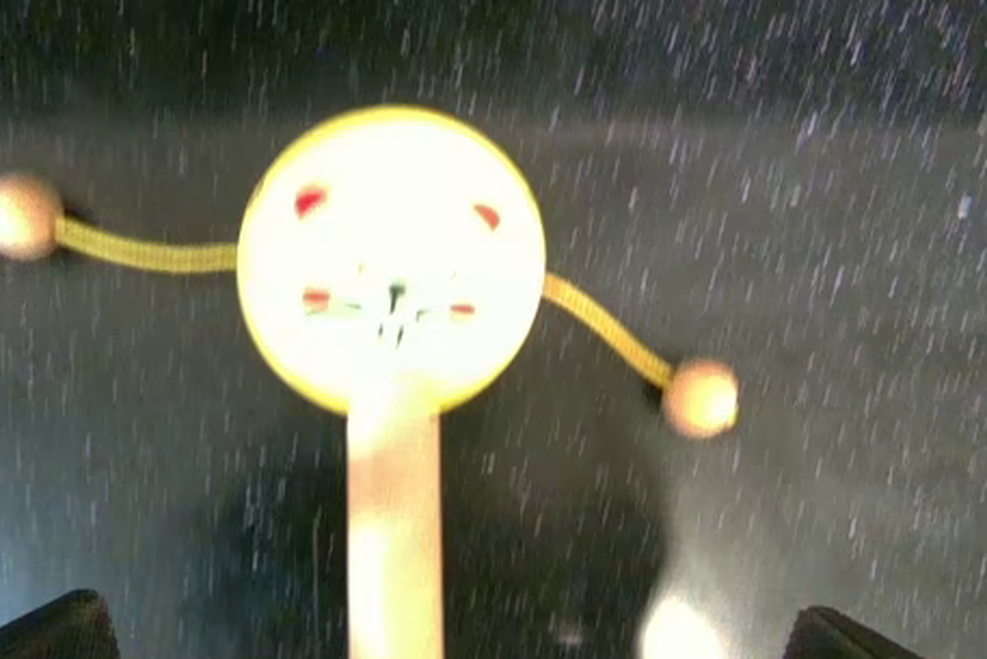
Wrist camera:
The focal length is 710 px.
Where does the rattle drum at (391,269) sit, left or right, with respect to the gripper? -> left
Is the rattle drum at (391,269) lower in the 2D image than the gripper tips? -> no
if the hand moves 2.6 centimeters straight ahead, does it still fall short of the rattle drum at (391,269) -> yes
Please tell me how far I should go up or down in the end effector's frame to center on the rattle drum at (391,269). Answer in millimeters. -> 37 millimeters up
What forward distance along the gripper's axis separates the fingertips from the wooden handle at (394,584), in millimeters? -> 10 millimeters
